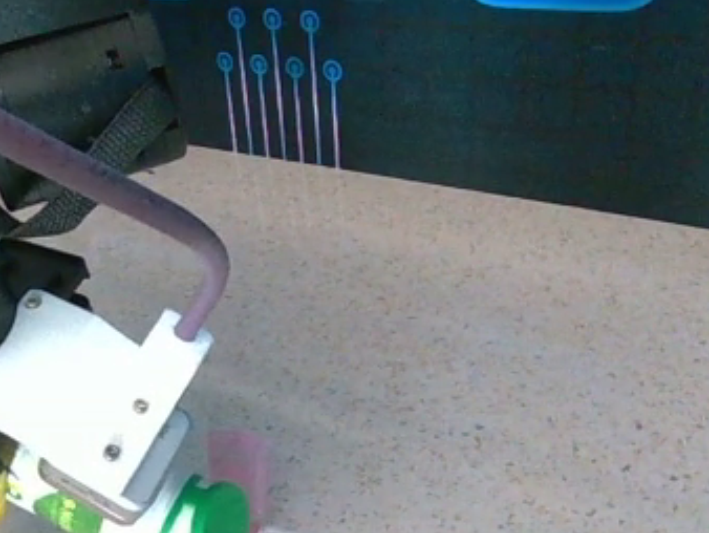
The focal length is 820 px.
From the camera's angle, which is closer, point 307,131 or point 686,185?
point 686,185

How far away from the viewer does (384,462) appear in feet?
1.353

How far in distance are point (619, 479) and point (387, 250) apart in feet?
0.810

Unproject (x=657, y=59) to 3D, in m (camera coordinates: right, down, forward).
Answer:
(0.193, -0.132, 0.560)

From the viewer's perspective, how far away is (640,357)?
47.5cm

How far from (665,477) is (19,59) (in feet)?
1.098

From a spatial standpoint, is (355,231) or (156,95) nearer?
(156,95)

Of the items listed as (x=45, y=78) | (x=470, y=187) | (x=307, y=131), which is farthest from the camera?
(x=307, y=131)

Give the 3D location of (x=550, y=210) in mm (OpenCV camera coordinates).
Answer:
(143, -40, 631)

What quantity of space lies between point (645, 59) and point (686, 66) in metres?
0.025

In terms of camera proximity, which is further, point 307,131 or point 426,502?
point 307,131

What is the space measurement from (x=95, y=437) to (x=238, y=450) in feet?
0.417

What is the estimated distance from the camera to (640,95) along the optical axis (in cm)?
57.5

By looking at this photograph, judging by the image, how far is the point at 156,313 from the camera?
542 millimetres

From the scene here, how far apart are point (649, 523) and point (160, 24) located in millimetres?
588

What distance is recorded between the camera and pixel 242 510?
33.2 centimetres

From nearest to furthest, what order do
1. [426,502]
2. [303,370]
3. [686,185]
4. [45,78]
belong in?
[45,78] < [426,502] < [303,370] < [686,185]

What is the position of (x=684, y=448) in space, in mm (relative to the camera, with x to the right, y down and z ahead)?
(158, 88, 414)

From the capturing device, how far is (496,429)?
430 mm

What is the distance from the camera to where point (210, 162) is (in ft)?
2.469

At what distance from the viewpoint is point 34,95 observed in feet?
0.723

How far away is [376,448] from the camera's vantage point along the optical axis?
0.422 metres

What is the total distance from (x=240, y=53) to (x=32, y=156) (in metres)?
0.583
